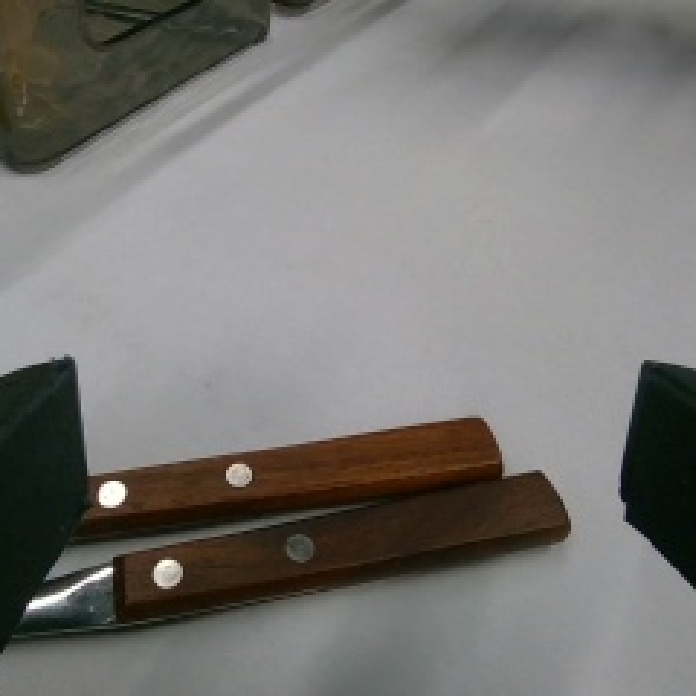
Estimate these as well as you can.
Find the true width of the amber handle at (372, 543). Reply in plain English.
The amber handle at (372, 543) has a width of 1.4 cm.
